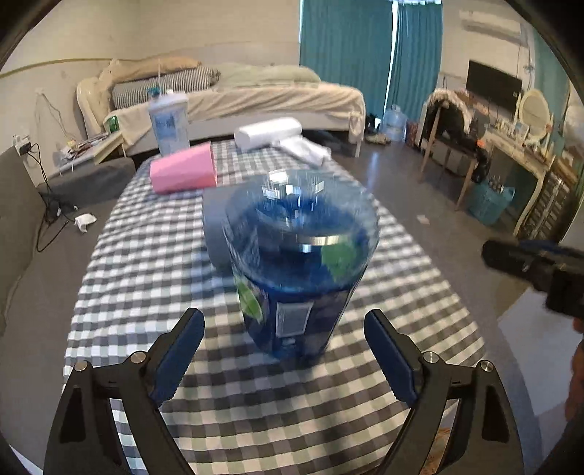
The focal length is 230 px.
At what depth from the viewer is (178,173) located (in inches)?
10.93

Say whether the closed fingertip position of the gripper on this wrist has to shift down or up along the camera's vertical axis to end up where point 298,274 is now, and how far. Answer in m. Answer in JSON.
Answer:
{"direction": "up", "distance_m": 0.025}

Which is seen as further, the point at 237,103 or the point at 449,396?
the point at 237,103

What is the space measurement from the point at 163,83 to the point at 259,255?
71.42 inches

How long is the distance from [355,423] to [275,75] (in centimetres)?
221.8

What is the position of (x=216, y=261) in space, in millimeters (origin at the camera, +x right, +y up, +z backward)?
(-59, -9, -190)

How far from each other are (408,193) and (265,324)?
63.00 inches

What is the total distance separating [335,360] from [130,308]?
0.588ft

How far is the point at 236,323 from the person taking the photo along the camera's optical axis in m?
0.165

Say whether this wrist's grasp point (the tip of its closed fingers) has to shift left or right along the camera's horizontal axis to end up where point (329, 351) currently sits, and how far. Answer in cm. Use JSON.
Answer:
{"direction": "right", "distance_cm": 3.4}

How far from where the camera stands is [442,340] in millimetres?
148

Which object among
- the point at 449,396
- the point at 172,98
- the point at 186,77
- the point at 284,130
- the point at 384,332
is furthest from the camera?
the point at 186,77

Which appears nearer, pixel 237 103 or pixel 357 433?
pixel 357 433

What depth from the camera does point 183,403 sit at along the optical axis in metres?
0.115

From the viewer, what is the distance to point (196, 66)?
1.177 m

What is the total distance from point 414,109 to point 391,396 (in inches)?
147.92

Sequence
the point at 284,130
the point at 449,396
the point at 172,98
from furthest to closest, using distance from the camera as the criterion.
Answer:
the point at 284,130
the point at 172,98
the point at 449,396

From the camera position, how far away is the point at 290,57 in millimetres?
2156

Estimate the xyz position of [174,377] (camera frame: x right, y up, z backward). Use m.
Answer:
(-0.043, -0.050, -0.070)

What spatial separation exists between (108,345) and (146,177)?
32.3 centimetres

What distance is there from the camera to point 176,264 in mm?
206

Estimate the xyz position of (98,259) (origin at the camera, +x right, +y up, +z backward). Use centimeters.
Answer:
(-22.2, -1.0, -20.2)

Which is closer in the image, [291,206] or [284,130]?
[291,206]

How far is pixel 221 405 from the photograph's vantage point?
0.117 metres

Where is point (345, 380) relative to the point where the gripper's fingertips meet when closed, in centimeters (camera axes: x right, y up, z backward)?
(4.4, -5.6, -0.2)

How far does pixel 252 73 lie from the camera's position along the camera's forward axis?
5.017ft

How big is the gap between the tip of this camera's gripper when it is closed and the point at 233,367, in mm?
58
